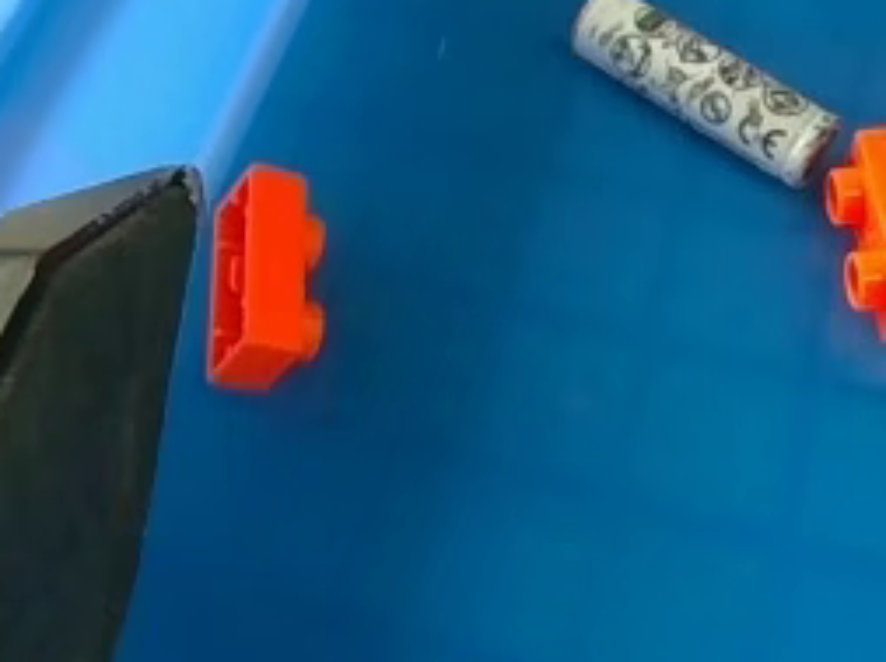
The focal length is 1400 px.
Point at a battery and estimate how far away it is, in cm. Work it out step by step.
Pixel: (663, 57)
Opposite edges: (580, 10), (823, 156)
Size in pixels = √((823 - 580)² + (156 - 10)²) = 283 px
Actual size ≈ 4.7 cm
Distance = focal length · actual size / size in pixels = 1400 · 4.7 / 283 = 23.3 cm
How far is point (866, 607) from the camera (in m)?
0.18
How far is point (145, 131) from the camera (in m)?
0.20
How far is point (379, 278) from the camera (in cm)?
21.1
